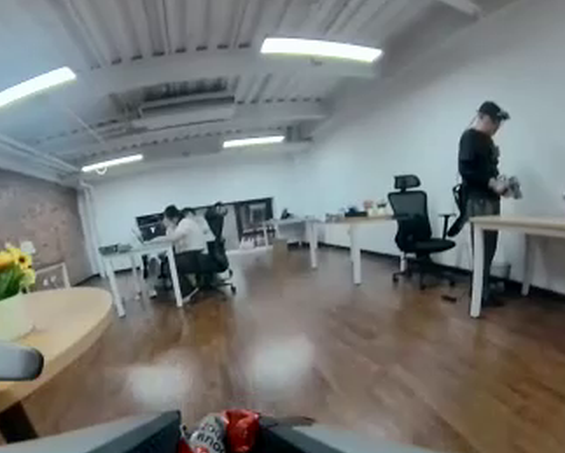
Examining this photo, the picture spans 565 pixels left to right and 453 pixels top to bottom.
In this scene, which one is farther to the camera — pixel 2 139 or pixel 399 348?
pixel 2 139

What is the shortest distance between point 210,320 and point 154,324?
0.578 metres

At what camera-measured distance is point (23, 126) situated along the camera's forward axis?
115.03 inches

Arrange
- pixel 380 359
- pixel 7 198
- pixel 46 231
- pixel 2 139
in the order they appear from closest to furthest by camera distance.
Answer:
pixel 380 359, pixel 2 139, pixel 7 198, pixel 46 231

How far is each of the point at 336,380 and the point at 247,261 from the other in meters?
4.357

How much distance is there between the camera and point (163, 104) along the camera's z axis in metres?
3.688

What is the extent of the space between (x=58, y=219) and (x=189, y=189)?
9.566ft

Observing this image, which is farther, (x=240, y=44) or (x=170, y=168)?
(x=170, y=168)

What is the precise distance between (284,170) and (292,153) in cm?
46.8

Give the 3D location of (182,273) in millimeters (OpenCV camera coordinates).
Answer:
(-1128, 519, 2837)

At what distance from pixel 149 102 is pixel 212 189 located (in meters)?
2.500

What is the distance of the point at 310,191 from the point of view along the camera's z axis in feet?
20.577

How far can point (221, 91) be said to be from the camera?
4.123m

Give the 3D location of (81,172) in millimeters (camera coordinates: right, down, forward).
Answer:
(-4192, -1385, 4738)

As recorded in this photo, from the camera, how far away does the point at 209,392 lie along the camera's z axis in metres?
1.136

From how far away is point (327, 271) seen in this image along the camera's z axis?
3.824 meters

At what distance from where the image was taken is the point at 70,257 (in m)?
4.482

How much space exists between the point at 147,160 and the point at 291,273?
3.902 meters

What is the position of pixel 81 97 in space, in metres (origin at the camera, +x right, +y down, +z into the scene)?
(-2.262, -1.700, 2.555)

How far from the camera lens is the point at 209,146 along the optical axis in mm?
5635

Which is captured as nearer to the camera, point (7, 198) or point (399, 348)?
point (399, 348)

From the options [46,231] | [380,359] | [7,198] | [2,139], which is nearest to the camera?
[380,359]

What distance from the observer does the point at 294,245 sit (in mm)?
6651
